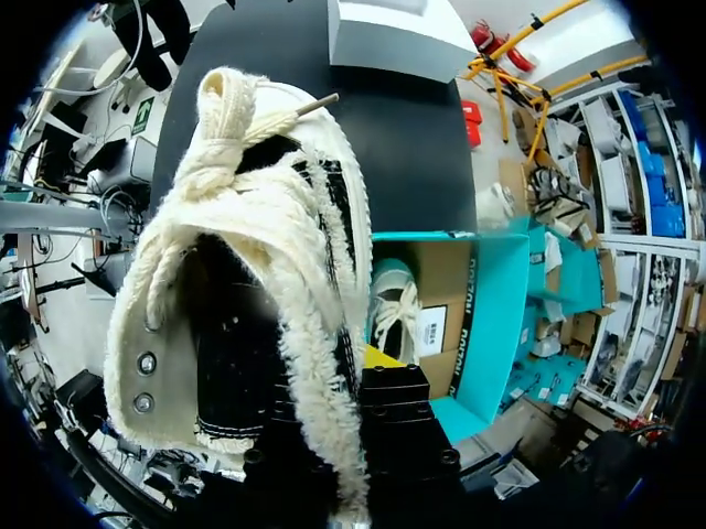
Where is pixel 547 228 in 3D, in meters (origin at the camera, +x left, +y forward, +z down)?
(-0.991, 0.885, -0.173)

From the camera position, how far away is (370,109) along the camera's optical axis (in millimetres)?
391

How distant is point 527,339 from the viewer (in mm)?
1232

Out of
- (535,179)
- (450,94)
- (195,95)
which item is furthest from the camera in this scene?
(535,179)

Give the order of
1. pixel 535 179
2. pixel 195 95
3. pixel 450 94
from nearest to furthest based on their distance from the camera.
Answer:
1. pixel 195 95
2. pixel 450 94
3. pixel 535 179

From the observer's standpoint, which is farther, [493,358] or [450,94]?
[450,94]

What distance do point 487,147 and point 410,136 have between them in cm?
130.0

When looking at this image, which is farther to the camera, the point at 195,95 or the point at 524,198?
the point at 524,198

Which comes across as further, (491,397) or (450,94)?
(450,94)

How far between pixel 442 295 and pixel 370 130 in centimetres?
35.8

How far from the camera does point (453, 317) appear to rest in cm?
45.8

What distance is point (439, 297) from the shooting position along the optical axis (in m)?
0.45

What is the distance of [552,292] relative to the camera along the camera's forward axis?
0.87 meters

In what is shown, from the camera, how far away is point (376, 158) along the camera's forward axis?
15.83 inches

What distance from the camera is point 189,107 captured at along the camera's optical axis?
31.1 cm

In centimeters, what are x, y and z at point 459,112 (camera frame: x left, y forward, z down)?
(-24.9, 43.1, -35.6)

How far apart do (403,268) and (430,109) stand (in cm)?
36.2

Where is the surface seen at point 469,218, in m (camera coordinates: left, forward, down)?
(-0.245, 0.451, -0.093)

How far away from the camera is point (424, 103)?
16.23 inches

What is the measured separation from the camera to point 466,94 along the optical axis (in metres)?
1.22

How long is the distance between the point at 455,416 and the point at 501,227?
3.988 feet

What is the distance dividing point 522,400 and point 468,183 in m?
2.35

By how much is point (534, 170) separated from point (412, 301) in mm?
1630
